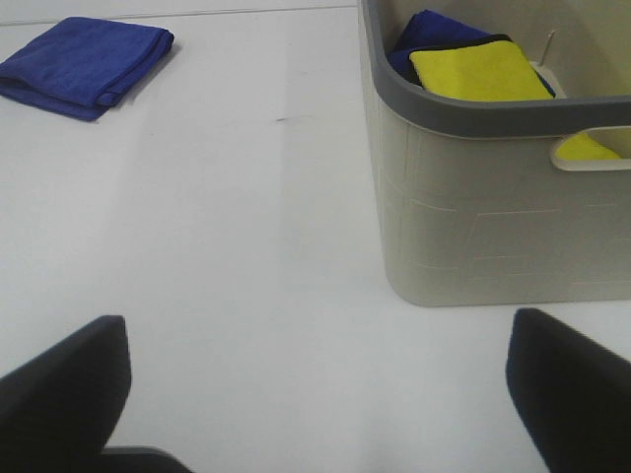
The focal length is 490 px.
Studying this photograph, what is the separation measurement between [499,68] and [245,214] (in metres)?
0.274

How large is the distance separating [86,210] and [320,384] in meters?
0.295

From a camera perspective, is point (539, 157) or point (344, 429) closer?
point (539, 157)

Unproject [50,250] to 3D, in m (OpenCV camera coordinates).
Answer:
(-0.246, 0.029, 0.462)

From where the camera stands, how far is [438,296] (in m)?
0.376

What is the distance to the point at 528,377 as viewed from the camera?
0.366 feet

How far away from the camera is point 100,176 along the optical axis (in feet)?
1.710

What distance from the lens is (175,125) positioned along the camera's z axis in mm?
567

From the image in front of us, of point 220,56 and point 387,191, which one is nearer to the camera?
point 387,191

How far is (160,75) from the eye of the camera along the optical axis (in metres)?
0.632

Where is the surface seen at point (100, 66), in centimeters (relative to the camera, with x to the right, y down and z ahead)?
(-26.0, -18.4, 59.9)

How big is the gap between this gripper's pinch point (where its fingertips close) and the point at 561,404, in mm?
53

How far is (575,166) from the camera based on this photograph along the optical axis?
0.253 metres

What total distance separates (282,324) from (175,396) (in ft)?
0.310

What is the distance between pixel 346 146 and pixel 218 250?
0.179 m

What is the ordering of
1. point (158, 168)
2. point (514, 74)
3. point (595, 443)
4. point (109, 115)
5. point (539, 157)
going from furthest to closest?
1. point (109, 115)
2. point (158, 168)
3. point (514, 74)
4. point (539, 157)
5. point (595, 443)

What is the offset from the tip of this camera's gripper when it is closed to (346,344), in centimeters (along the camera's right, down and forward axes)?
(2.4, 6.5, 26.2)

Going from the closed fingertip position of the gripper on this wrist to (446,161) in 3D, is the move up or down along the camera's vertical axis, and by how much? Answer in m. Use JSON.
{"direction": "up", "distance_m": 0.061}

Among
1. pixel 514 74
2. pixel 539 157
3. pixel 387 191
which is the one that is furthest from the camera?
pixel 514 74

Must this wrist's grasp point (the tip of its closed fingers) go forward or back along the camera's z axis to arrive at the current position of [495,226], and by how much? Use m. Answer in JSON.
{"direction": "forward", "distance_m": 0.178}

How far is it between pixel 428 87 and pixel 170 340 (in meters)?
0.314

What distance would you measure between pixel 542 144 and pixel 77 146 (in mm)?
492

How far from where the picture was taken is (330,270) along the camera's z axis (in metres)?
0.427

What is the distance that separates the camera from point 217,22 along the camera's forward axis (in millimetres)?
709

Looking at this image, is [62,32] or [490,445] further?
[62,32]

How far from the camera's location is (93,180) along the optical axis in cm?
51.7

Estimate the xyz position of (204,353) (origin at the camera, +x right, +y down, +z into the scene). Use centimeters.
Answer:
(-8.7, 10.4, 38.6)
